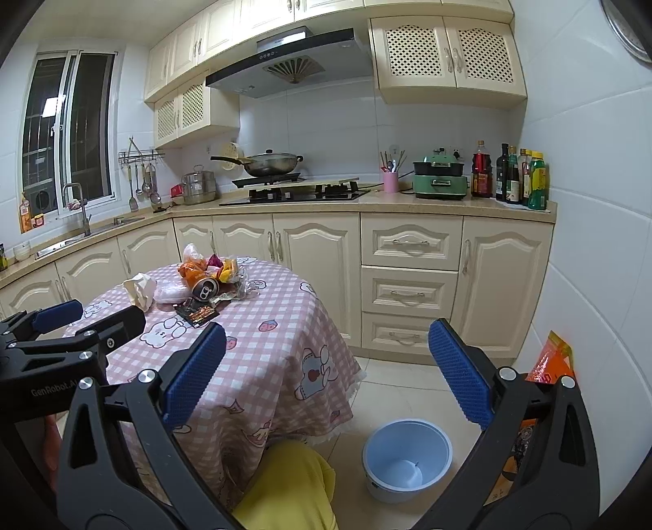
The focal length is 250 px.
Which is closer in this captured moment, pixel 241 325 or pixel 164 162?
pixel 241 325

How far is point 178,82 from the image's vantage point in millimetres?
1328

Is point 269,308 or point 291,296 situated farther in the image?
point 291,296

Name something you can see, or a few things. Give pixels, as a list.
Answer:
- yellow-clad knee (289, 485)
- orange bag (549, 363)

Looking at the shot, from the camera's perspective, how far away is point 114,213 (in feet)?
4.563

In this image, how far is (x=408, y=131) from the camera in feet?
4.205

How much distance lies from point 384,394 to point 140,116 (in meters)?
2.579

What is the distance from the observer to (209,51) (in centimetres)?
110.9

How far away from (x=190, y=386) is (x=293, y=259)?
1.084 metres

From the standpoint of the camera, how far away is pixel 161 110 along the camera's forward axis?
4.998ft

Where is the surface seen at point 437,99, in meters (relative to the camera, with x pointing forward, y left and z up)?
(1.089, -0.595, 0.818)

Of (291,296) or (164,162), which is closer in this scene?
(291,296)

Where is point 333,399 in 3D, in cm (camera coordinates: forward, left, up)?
(40.3, -1.1, -27.1)

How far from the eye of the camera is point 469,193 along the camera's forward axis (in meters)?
1.134

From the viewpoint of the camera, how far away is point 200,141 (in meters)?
1.807

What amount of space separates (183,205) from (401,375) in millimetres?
1871

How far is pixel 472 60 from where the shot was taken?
30.64 inches

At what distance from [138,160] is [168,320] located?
6.295ft
